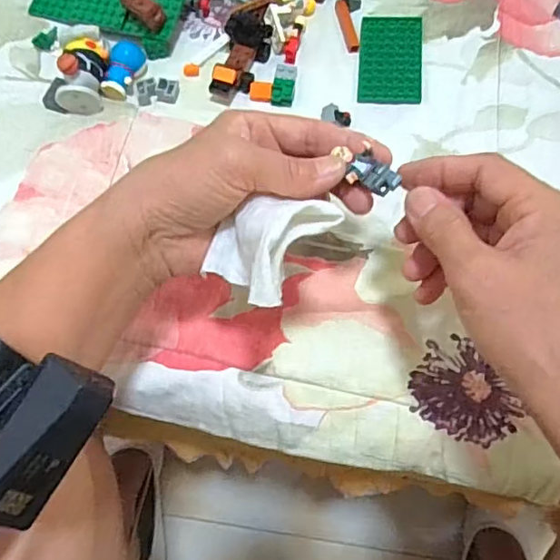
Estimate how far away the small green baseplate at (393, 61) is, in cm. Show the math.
Edges: (389, 16), (389, 104)
Actual size ~ 6.8 cm
Size in pixels = 104 - 16 = 88 px
Focal length ~ 570 px
Distance = focal length * actual size / size in pixels = 570 * 6.8 / 88 = 44.0 cm
